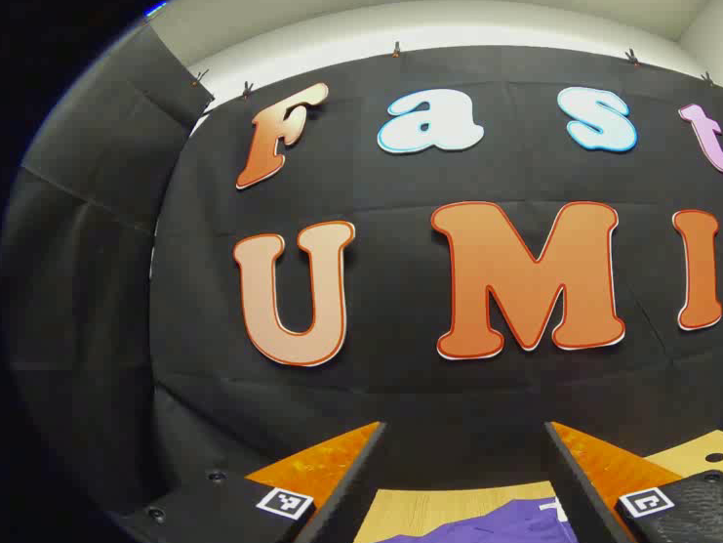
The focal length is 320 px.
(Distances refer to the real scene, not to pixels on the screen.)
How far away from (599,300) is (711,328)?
0.374m

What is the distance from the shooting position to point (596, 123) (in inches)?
20.26

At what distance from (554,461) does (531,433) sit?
57.0cm

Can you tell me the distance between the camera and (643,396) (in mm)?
412

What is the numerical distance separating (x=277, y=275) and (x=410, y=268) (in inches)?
12.24

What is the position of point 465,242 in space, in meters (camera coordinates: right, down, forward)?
(0.195, -0.064, 0.563)

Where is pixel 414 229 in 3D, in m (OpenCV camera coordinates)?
(0.101, -0.093, 0.606)

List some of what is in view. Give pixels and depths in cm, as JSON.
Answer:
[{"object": "wooden table", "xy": [444, 508], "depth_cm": 51.4}]

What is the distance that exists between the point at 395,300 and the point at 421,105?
0.543m

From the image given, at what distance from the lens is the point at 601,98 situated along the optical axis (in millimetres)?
517

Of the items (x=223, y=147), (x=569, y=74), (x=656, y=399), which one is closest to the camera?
(x=656, y=399)

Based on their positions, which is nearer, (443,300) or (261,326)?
(443,300)

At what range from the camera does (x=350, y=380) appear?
0.623 m

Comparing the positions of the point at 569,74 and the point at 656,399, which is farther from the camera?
the point at 569,74

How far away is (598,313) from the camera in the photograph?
1.521 feet

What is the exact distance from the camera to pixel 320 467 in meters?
0.099

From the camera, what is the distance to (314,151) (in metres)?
0.735

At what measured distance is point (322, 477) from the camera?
0.091 m
